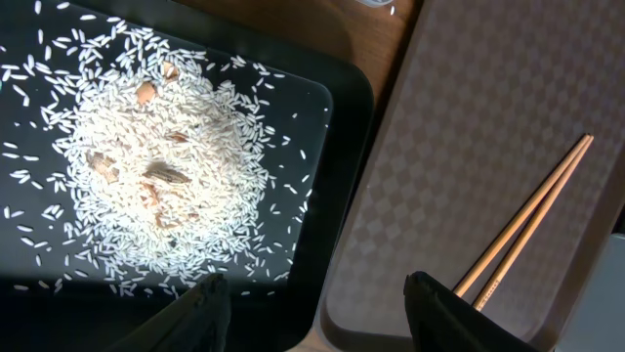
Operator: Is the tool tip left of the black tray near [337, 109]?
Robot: Yes.
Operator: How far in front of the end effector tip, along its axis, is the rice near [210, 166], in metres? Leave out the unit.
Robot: 0.112
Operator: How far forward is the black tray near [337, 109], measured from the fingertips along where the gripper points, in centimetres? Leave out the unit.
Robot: 14.6
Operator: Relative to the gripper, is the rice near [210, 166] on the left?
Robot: Yes.
